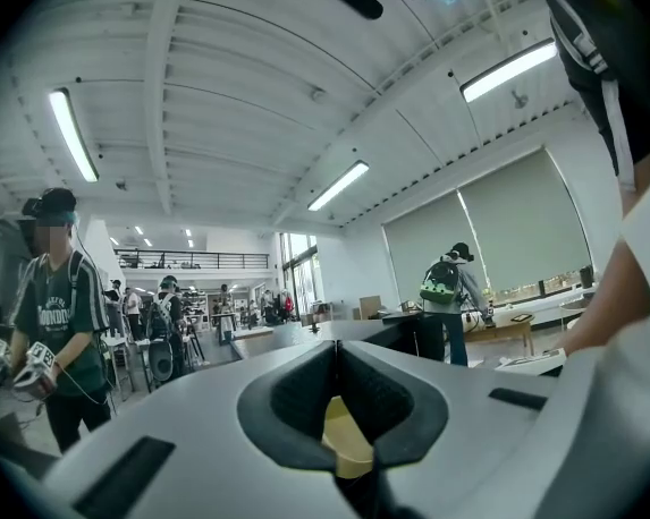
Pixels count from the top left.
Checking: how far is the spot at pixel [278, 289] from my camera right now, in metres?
Approximately 5.014 metres.
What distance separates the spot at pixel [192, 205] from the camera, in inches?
About 104.6 inches from the camera.
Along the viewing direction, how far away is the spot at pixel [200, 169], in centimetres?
The depth is 195.3 centimetres.
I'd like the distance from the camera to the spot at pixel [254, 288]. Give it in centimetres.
Its depth is about 481.3 centimetres.
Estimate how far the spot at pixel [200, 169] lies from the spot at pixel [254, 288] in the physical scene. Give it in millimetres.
Just about 3548 millimetres.
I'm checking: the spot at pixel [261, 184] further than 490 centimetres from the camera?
No.
